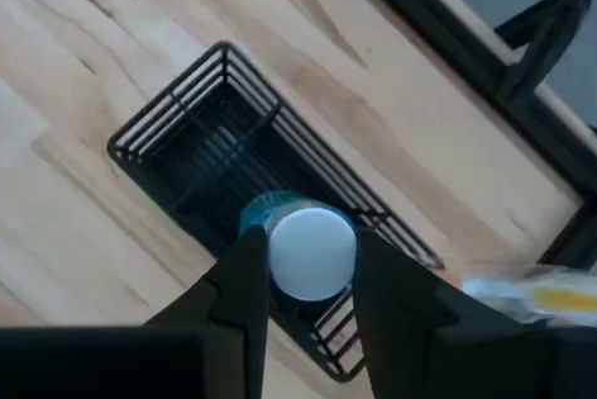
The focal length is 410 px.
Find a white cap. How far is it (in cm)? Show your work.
Location: (311, 240)
Edge pixels: (313, 208), (313, 300)
Apparent span = 300 - 208 = 92 px
Physical span ≈ 2.2 cm
Distance from the camera = focal length × physical span / apparent span = 410 × 2.2 / 92 = 9.8 cm
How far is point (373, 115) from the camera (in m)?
0.297
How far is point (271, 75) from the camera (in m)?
0.291
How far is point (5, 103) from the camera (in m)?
0.271
